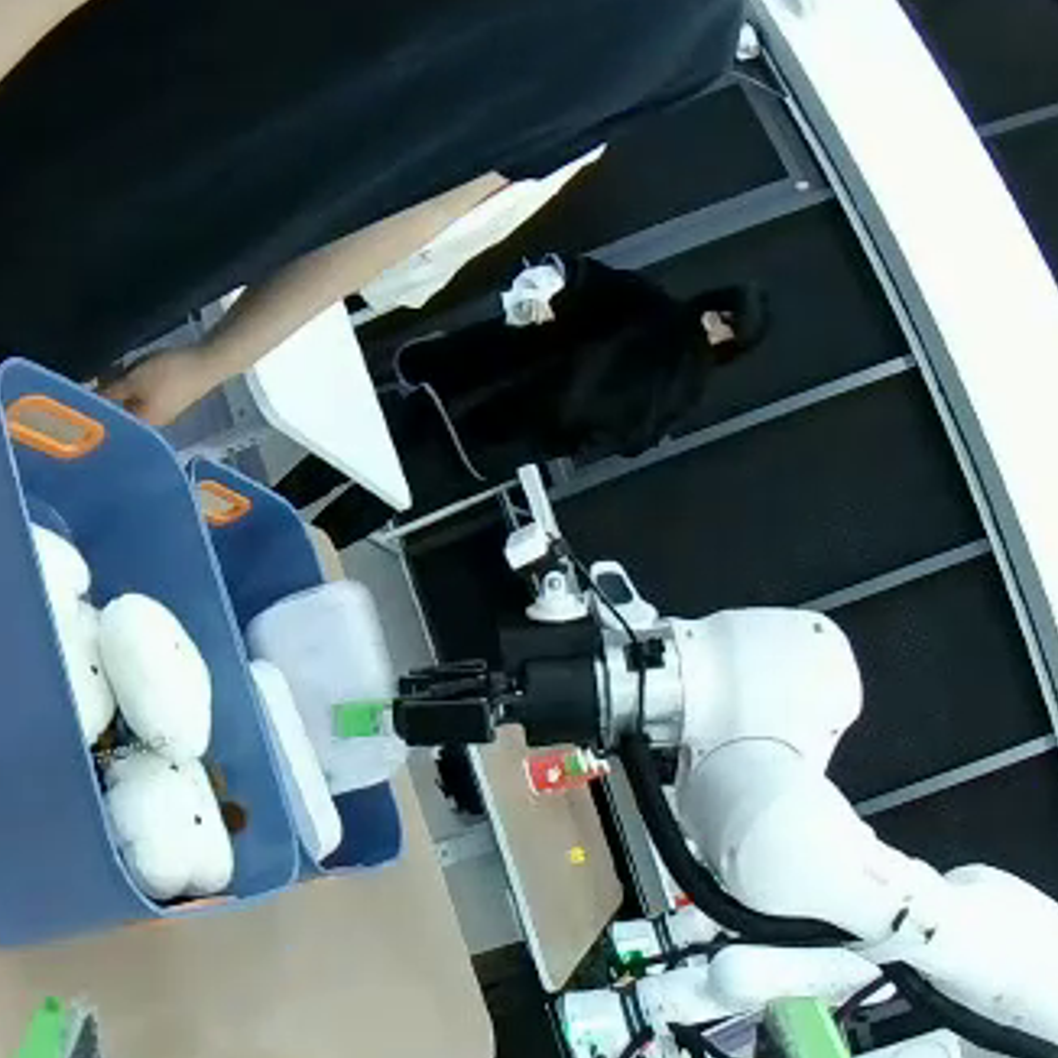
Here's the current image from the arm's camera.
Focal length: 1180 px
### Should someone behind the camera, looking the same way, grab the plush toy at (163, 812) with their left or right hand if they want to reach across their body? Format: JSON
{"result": "right"}

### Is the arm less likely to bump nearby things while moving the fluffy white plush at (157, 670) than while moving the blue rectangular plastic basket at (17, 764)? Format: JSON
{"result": "yes"}

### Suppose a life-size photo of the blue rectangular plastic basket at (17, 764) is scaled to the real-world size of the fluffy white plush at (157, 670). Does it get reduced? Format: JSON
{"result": "yes"}

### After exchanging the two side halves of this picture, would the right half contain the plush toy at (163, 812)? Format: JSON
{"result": "yes"}

